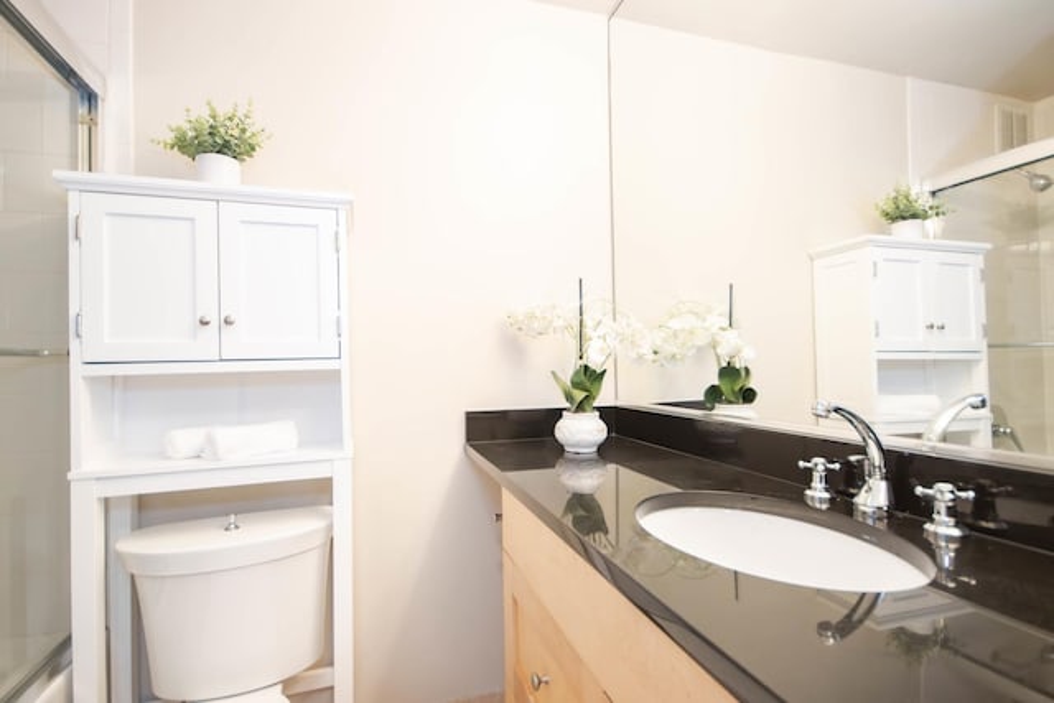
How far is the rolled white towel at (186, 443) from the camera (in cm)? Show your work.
Endpoints: (164, 443), (208, 443)
True span: about 10.6 cm
Span in pixels = 208 - 164 = 44 px
Focal length: about 500 px
Depth = focal length * true span / span in pixels = 500 * 10.6 / 44 = 120.5 cm
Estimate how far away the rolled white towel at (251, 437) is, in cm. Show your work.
Endpoints: (205, 446), (298, 436)
True span: about 22.9 cm
Span in pixels = sqrt((298 - 205)^2 + (446 - 436)^2) = 94 px
Depth = focal length * true span / span in pixels = 500 * 22.9 / 94 = 121.8 cm
